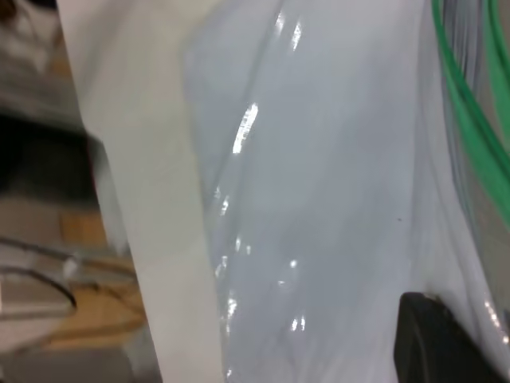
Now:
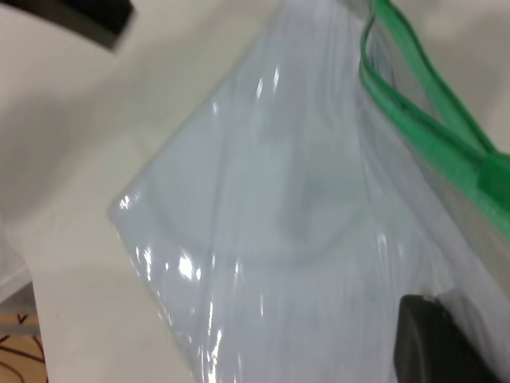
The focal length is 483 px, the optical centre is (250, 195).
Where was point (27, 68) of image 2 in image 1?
out of view
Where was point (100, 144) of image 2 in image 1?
out of view
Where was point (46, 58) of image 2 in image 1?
out of view
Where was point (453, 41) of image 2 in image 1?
out of view
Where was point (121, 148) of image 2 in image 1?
out of view
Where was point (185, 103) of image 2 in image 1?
out of view
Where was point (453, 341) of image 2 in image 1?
on the gripper
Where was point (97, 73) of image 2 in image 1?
out of view
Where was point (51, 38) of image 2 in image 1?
out of view
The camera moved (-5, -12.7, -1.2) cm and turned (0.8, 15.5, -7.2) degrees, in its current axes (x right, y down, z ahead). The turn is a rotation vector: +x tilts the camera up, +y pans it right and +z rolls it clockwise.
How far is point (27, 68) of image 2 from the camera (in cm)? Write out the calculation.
In image 1: out of view, so can't triangulate
Estimated depth ≈ 43.4 cm
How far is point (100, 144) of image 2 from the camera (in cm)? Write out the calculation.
In image 1: out of view, so can't triangulate
Estimated depth ≈ 36.0 cm
